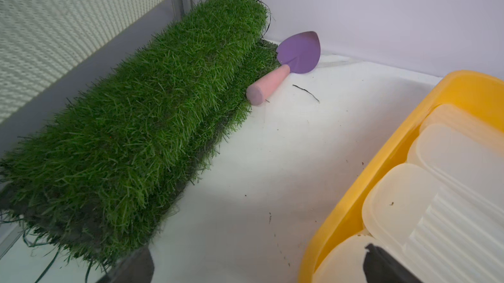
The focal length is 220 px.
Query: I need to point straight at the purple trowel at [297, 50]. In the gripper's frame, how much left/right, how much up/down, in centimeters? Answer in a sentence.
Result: The alignment correction needed for the purple trowel at [297, 50] in the gripper's own frame is 6.1 cm to the right and 4.6 cm up.
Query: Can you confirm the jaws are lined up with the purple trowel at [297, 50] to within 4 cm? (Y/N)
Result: N
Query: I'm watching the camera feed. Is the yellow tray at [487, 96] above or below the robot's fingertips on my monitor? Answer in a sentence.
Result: The yellow tray at [487, 96] appears above the robot's fingertips in the photo.
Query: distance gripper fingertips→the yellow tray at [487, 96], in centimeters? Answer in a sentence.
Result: The distance from the fingertips to the yellow tray at [487, 96] is 34.1 cm.
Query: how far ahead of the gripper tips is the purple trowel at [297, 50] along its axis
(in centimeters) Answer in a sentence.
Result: The approach-axis offset between the TCP and the purple trowel at [297, 50] is 32.7 cm.
